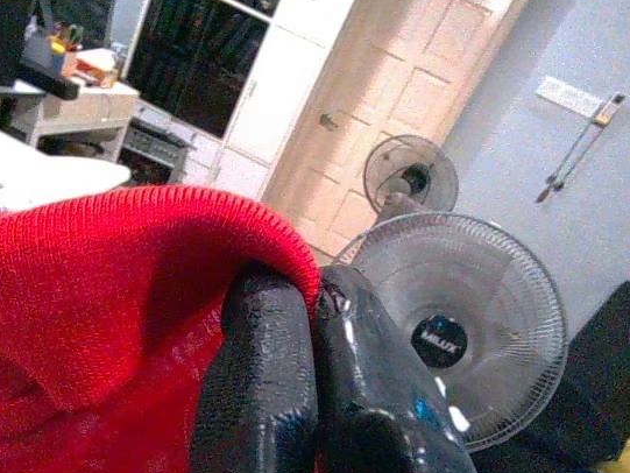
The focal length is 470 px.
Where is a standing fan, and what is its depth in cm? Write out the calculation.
Pixel: (468, 316)
Opposite edges: (417, 215), (539, 412)
Size in pixels = √((539 - 417)² + (412 - 215)²) = 232 px
Actual size ≈ 37.2 cm
Depth = focal length × actual size / size in pixels = 470 × 37.2 / 232 = 75.4 cm
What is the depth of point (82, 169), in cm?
80.6
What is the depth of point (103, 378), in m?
0.097
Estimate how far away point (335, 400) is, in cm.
6.1
